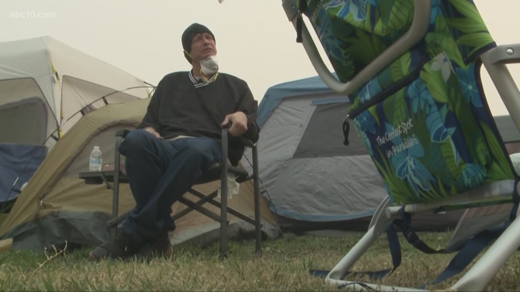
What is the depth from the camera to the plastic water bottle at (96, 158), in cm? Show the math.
Edges: (95, 145), (95, 171)
Actual size parallel to the image plane ~ 14.3 cm
Size in the image = 171 - 145 = 26 px
Focal length ~ 640 px
Distance from the camera = focal length * actual size / size in the image = 640 * 14.3 / 26 = 352.0 cm
